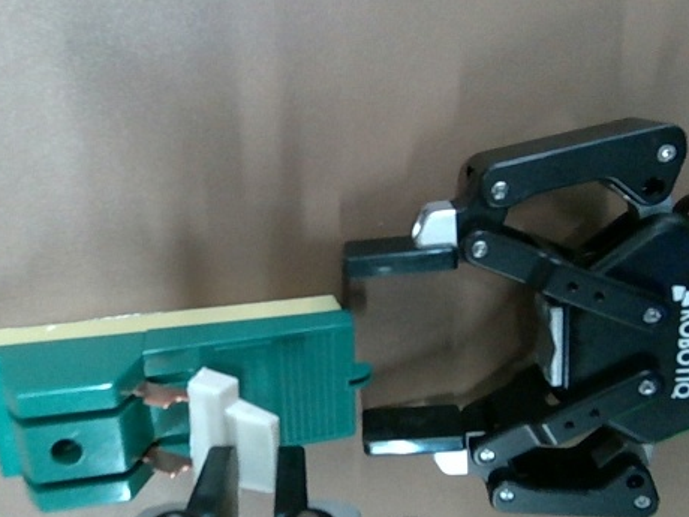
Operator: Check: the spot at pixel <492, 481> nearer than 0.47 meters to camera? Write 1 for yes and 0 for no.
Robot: 1
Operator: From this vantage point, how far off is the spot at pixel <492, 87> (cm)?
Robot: 20.7
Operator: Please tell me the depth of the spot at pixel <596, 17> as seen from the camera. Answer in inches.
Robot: 8.2
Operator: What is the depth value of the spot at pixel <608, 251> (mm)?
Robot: 179
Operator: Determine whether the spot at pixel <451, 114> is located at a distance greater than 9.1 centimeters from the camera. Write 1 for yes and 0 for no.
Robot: 1
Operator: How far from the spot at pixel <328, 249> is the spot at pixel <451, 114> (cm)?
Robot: 6.3
